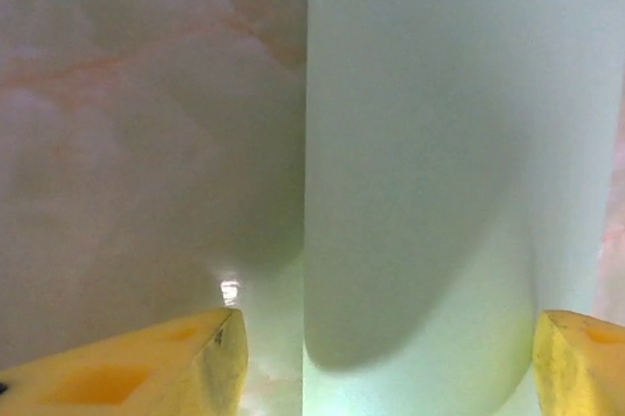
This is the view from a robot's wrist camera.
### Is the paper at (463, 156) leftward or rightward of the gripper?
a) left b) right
b

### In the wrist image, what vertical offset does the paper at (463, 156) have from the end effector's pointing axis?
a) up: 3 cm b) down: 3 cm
a

